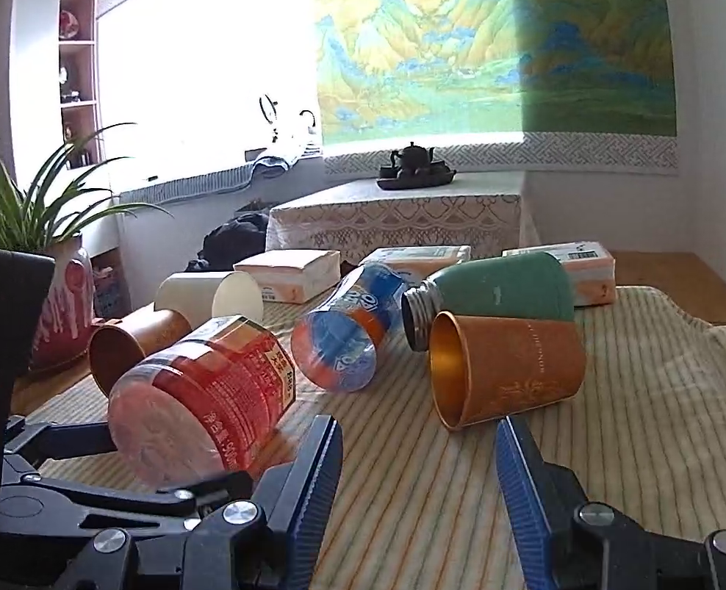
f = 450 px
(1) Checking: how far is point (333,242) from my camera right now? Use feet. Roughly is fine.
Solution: 4
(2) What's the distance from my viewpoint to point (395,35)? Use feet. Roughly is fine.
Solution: 5
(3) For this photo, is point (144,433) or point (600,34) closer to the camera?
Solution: point (144,433)
